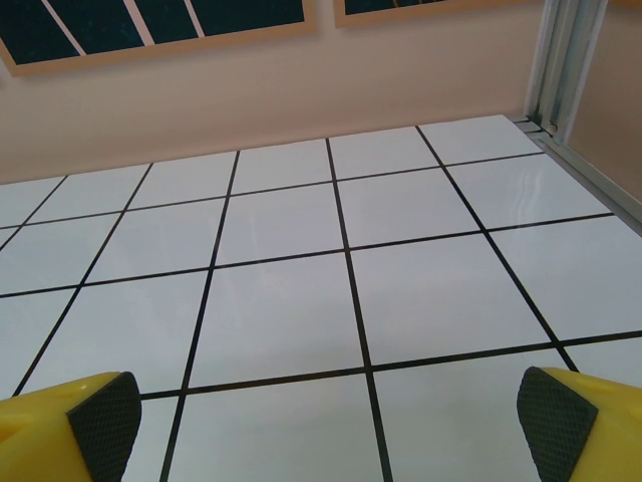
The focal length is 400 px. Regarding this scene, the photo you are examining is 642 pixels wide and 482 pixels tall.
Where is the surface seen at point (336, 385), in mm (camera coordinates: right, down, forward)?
(8, 72, 205)

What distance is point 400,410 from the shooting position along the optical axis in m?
0.190

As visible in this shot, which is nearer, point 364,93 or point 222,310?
point 222,310

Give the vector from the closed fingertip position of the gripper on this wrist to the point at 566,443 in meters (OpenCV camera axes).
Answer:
(0.046, 0.004, -0.017)

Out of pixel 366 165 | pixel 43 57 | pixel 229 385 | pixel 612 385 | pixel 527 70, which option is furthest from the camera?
pixel 527 70

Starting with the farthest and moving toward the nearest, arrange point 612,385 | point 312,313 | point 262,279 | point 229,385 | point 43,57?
point 43,57, point 262,279, point 312,313, point 229,385, point 612,385

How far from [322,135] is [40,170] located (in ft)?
1.129

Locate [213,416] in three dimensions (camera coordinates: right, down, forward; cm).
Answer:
(-5.4, 8.6, 19.9)

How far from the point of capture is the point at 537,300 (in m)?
0.231

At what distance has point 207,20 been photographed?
401 mm

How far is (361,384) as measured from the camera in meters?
0.204

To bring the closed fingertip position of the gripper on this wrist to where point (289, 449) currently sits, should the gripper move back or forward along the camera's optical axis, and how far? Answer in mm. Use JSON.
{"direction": "forward", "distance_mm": 89}

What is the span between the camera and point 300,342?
22.8 cm

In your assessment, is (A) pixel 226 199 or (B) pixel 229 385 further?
(A) pixel 226 199

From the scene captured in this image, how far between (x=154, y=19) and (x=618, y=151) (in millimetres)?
458

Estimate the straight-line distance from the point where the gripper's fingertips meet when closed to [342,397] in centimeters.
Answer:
11.4

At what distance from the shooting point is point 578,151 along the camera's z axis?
40.4 centimetres

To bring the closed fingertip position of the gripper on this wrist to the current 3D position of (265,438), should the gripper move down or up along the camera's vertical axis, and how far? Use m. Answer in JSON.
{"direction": "down", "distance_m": 0.057}

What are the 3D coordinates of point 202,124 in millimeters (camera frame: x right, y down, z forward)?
(-137, -140, 457)

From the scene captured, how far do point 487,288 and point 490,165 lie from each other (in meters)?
0.159

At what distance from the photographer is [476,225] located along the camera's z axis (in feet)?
0.962

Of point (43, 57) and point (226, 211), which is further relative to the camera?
point (43, 57)

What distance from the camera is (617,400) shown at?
0.235ft

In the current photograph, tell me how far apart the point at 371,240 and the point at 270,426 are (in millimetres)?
151

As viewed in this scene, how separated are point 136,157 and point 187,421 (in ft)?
1.205

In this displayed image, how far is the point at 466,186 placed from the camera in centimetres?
33.6

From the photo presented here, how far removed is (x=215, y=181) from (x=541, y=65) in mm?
378
